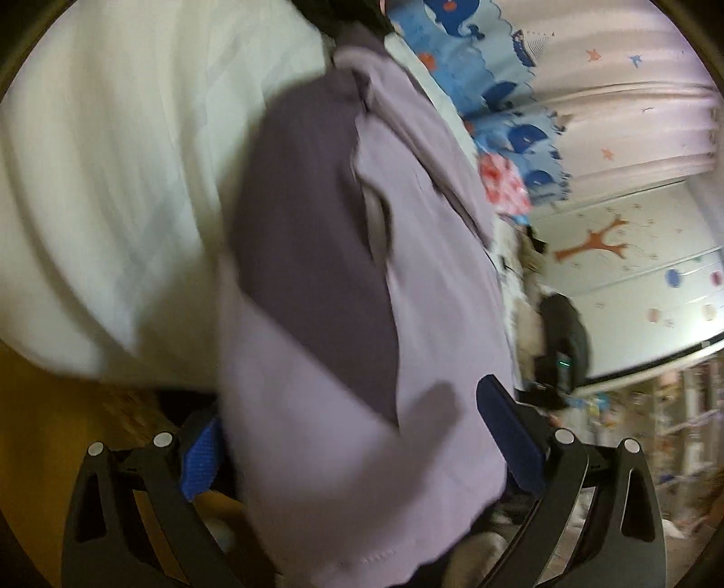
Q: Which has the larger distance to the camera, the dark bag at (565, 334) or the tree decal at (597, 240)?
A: the tree decal
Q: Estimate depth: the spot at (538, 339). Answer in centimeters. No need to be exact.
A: 74 centimeters
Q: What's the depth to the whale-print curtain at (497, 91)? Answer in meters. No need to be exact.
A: 0.91 meters
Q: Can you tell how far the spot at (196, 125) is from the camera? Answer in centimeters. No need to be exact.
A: 12 centimeters
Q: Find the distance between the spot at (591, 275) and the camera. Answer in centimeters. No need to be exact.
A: 142 centimeters
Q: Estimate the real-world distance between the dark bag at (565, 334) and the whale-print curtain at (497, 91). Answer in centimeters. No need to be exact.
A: 111 centimeters
